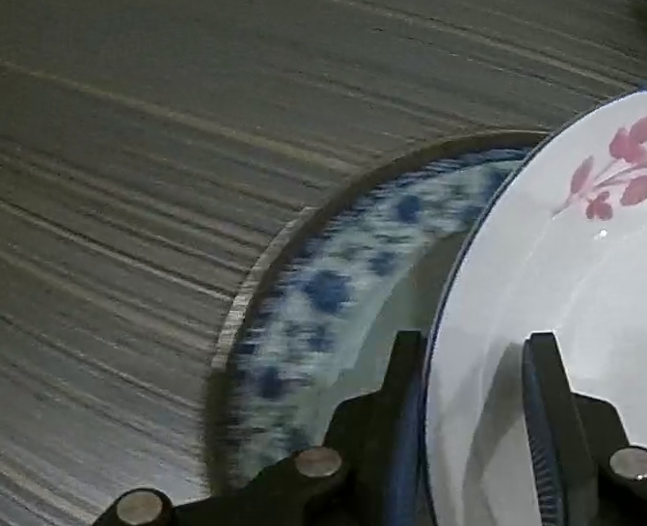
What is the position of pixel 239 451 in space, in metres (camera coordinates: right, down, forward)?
(-0.026, 0.053, 0.163)

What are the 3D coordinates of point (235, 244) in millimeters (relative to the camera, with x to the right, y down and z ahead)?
(-31, -6, 206)

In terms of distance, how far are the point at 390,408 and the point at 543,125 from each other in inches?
6.17

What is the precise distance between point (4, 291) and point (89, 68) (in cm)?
9.8

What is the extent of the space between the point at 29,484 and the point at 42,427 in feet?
0.073

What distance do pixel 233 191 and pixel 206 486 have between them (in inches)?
4.00

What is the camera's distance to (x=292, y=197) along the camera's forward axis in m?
0.210

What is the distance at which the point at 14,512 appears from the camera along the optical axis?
183 mm

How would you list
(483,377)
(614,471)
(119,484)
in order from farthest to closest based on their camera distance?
1. (119,484)
2. (483,377)
3. (614,471)

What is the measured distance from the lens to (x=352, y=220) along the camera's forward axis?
7.10 inches

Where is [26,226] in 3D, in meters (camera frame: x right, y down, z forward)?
(-0.118, -0.010, 0.214)

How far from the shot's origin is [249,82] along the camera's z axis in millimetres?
225

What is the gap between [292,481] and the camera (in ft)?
0.258

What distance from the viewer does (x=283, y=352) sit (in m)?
0.173

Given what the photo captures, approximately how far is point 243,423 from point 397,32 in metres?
0.161

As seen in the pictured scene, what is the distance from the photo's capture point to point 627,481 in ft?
0.222

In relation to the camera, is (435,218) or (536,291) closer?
(536,291)

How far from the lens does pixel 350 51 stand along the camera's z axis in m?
0.226

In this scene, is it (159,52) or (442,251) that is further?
(159,52)

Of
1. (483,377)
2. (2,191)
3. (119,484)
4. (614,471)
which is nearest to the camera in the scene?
(614,471)

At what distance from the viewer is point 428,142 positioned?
0.692 feet

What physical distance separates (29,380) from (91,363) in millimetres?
28

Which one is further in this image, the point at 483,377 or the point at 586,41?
the point at 586,41
